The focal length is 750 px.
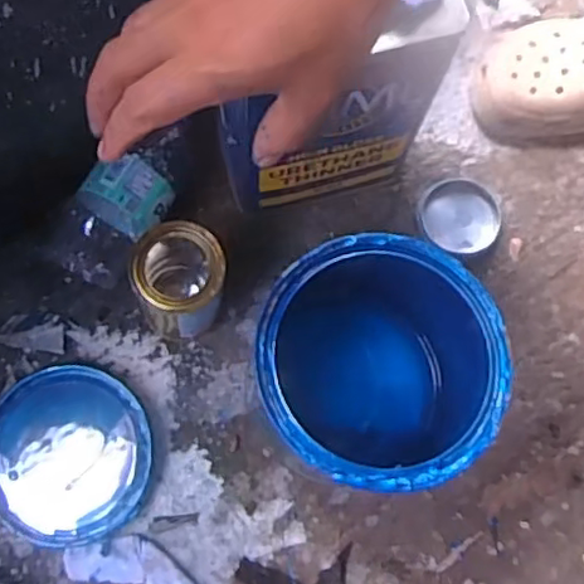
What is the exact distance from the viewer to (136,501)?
2.089 feet

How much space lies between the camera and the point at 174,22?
0.311m

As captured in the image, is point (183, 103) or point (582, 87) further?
point (582, 87)

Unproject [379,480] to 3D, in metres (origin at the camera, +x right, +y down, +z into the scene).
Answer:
(0.052, 0.114, 0.473)

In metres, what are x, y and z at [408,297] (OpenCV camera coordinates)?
(0.105, 0.004, 0.695)

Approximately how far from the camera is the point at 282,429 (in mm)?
478

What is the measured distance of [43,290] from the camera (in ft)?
2.245

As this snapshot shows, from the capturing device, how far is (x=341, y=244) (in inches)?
19.85

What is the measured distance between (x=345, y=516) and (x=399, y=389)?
11.8 centimetres

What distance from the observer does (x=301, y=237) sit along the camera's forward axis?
72.2 cm

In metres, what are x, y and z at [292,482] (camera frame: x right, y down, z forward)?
(-0.001, 0.164, 0.660)

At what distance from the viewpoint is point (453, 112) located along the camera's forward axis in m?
0.769

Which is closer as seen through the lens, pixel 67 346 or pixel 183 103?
pixel 183 103

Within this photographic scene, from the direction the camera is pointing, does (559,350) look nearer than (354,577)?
No

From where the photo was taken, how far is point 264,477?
0.660 meters

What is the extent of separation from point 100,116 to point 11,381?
37.8 centimetres

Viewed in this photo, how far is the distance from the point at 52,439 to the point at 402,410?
30.1cm

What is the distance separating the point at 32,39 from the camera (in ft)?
1.527

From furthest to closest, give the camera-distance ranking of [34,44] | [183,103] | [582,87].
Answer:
[582,87]
[34,44]
[183,103]

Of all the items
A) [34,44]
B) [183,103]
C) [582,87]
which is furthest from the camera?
[582,87]

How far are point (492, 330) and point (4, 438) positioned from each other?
419 millimetres

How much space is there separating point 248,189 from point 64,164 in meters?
0.172

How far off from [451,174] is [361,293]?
15.5 cm
